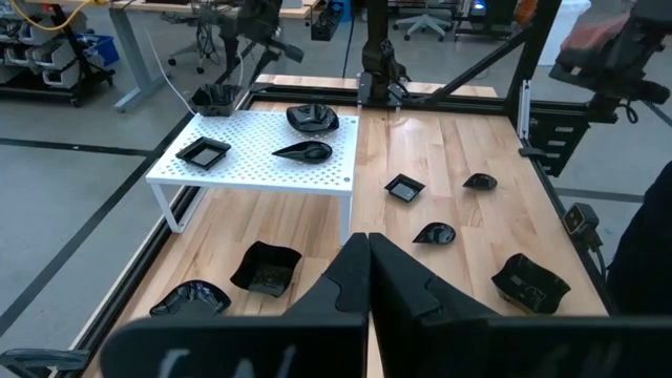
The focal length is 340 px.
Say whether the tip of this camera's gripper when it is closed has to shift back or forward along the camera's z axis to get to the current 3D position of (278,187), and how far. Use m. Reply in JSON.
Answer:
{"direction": "forward", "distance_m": 0.395}

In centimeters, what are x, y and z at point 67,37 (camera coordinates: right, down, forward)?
(-205.8, -117.7, 255.2)

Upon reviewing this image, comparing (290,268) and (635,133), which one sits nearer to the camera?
(290,268)

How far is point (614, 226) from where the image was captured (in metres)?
1.78

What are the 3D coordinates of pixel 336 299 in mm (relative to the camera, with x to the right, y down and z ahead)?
(0, 20, 64)

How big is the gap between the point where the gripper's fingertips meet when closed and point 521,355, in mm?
75

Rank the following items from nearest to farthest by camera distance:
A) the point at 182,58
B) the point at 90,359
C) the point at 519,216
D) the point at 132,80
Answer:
the point at 90,359
the point at 519,216
the point at 132,80
the point at 182,58

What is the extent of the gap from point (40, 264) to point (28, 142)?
1.20m

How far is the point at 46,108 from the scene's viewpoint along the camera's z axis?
2.58m

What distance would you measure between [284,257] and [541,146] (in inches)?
32.32

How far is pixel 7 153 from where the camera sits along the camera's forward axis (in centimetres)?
214.0

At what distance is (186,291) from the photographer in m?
0.49

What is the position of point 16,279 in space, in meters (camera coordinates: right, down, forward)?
(-1.404, 0.381, 1.465)

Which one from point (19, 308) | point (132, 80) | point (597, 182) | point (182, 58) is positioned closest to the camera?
point (19, 308)

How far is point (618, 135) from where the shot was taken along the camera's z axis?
2.42 metres

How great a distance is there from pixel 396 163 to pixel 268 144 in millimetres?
314

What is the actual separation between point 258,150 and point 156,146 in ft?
6.49

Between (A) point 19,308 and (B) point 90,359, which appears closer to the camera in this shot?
(B) point 90,359

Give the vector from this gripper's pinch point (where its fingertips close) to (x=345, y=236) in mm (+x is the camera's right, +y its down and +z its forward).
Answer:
(2, 56, 464)

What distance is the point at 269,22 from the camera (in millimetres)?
541

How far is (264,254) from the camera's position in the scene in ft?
1.80

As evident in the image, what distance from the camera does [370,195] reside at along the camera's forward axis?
68.9 centimetres

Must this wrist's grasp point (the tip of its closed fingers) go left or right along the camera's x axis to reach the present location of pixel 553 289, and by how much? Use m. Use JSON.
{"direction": "right", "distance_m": 0.306}

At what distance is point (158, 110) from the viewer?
2.57 metres

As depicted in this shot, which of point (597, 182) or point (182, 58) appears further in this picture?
point (182, 58)

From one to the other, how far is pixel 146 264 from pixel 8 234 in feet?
5.61

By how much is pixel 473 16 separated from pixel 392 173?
3.69 metres
